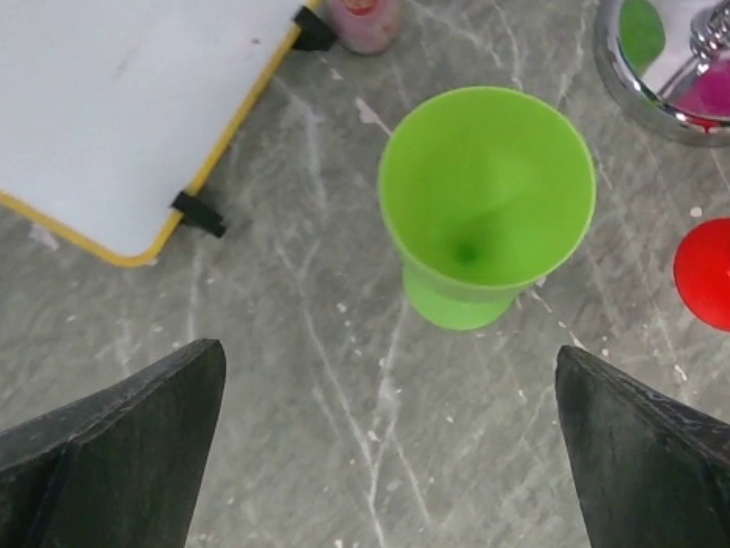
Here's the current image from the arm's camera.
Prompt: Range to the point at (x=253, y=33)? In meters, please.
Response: The photo places the point at (x=253, y=33) at a depth of 0.406 meters.

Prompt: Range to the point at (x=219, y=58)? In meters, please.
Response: The photo places the point at (x=219, y=58) at a depth of 0.399 meters.

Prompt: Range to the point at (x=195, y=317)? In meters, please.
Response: The photo places the point at (x=195, y=317) at a depth of 0.406 meters.

